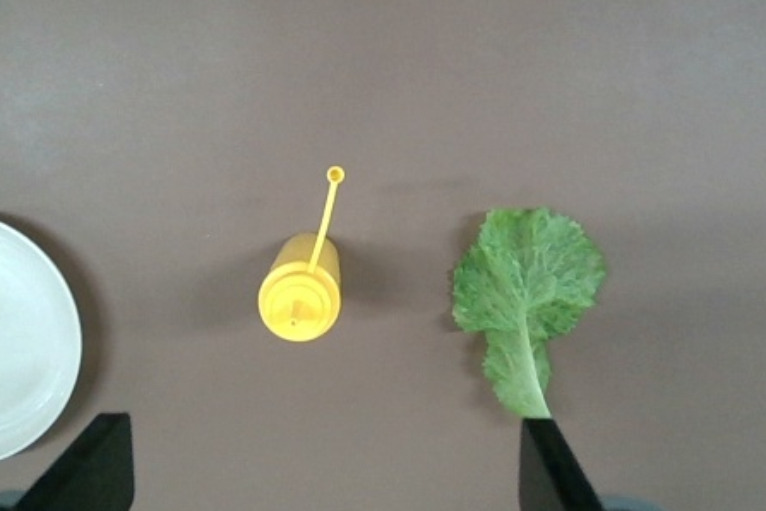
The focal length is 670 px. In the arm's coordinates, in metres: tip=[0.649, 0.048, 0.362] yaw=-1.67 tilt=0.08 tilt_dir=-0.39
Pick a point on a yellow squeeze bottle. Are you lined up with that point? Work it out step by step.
Yellow squeeze bottle: at (300, 297)
Where the gripper would land: (347, 250)
Gap right in the image ≈ -0.024 m
Gap up in the image ≈ -0.007 m
Image right, in the arm's axes = (cos(yaw), sin(yaw)) = (cos(-1.67), sin(-1.67)) = (-0.099, -0.995)
Image up, in the arm's axes = (-sin(yaw), cos(yaw)) = (0.995, -0.099)
Move = gap right × image right + gap up × image up = -0.024 × (-0.099, -0.995) + (-0.007) × (0.995, -0.099) = (-0.005, 0.025) m
Target = tip + move = (0.649, 0.048) + (-0.005, 0.025) = (0.644, 0.073) m
Distance to move = √((-0.005)² + 0.025²) = 0.025 m
Lined up (within 0.02 m)? 0.025 ≥ 0.02, so no
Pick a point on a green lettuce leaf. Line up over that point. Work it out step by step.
Green lettuce leaf: at (526, 283)
Where the gripper would land: (347, 250)
Gap right in the image ≈ 0.138 m
Gap up in the image ≈ -0.025 m
Image right, in the arm's axes = (cos(yaw), sin(yaw)) = (cos(-1.67), sin(-1.67)) = (-0.099, -0.995)
Image up, in the arm's axes = (-sin(yaw), cos(yaw)) = (0.995, -0.099)
Move = gap right × image right + gap up × image up = 0.138 × (-0.099, -0.995) + (-0.025) × (0.995, -0.099) = (-0.039, -0.135) m
Target = tip + move = (0.649, 0.048) + (-0.039, -0.135) = (0.610, -0.087) m
Distance to move = √((-0.039)² + (-0.135)²) = 0.141 m
Already lined up (within 0.02 m)? 0.141 ≥ 0.02, so no
